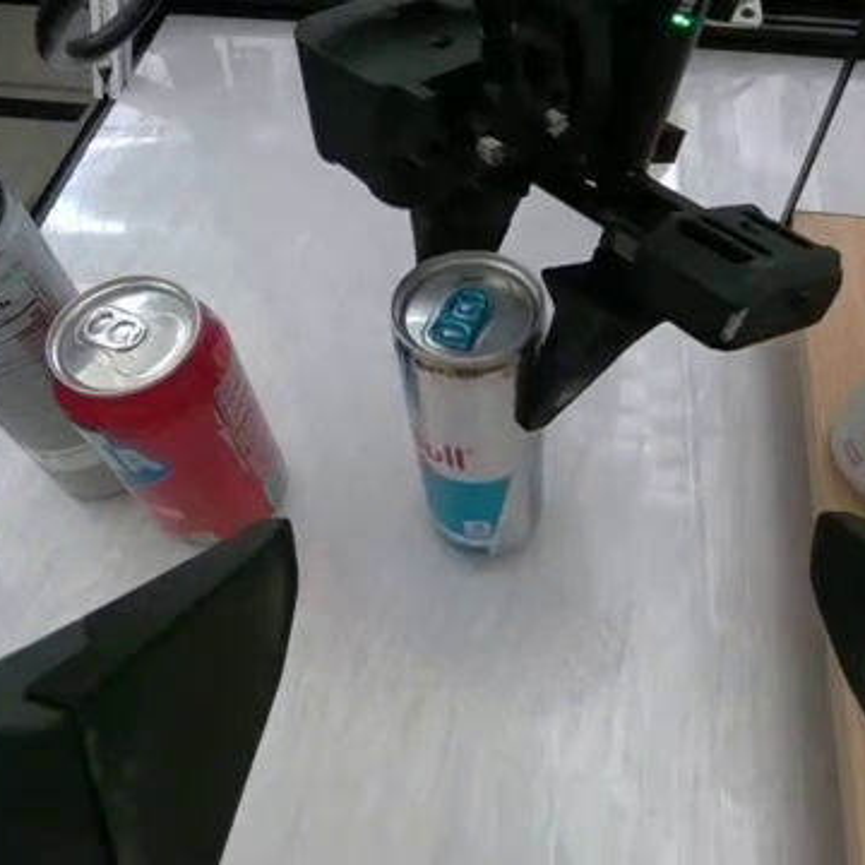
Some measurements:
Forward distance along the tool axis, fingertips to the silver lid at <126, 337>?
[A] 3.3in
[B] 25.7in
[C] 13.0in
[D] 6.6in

[D] 6.6in

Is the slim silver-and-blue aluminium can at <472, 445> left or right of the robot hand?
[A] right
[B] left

[B] left

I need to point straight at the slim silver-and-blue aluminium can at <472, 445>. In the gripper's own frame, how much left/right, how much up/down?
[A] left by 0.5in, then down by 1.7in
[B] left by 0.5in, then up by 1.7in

[A] left by 0.5in, then down by 1.7in

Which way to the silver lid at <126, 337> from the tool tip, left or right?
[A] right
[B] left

[B] left

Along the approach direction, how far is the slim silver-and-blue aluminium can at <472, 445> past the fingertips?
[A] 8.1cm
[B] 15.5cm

[B] 15.5cm

